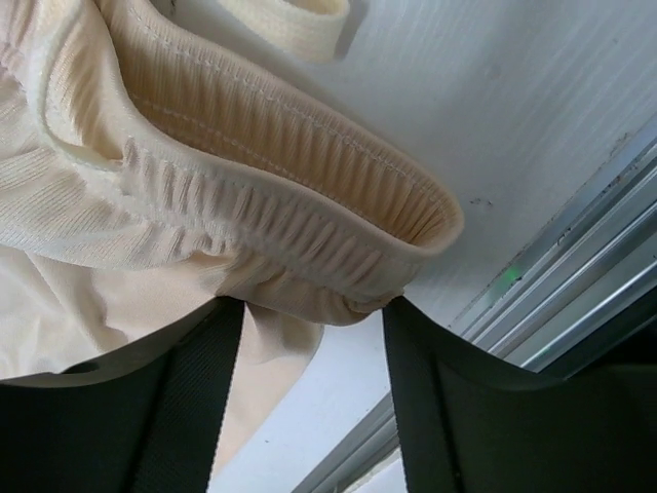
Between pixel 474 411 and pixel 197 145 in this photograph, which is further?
pixel 197 145

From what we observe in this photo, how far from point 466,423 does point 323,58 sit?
9.3 centimetres

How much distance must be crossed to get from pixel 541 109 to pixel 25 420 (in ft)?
0.42

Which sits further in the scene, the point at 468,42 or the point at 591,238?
the point at 591,238

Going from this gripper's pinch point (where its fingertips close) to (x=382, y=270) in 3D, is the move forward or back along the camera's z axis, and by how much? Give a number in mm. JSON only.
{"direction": "back", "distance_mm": 30}

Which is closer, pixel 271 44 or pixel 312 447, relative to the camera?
pixel 271 44

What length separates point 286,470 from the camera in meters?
0.28

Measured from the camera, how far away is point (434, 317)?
0.17 metres

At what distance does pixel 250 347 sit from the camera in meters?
0.17

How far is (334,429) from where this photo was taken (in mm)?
237

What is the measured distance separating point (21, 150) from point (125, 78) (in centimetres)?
3.8

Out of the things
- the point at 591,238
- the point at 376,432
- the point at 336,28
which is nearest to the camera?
the point at 336,28

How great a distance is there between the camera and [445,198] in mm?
117

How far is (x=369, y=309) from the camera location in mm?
132

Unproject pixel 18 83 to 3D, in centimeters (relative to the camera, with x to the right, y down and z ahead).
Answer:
(-8.4, -4.6, 10.8)

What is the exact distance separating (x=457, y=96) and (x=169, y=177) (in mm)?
80

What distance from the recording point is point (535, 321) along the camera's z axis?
0.18 meters

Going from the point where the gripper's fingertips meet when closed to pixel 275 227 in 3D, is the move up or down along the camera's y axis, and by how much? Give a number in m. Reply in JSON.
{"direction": "up", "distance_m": 0.023}

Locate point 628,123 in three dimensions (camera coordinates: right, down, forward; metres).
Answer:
(0.084, -0.036, 0.111)

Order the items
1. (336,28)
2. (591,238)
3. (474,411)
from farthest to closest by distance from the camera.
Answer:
(591,238) > (336,28) > (474,411)

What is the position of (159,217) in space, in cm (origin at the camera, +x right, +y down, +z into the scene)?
(-4.5, -1.0, 10.8)

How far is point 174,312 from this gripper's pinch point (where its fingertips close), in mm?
62

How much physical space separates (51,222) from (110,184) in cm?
2.3

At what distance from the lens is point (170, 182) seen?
10.0 cm

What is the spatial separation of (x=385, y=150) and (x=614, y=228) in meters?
0.10

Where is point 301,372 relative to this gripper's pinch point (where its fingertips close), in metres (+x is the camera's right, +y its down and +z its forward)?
(-0.007, 0.043, 0.050)

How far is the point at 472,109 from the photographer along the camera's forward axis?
112 millimetres
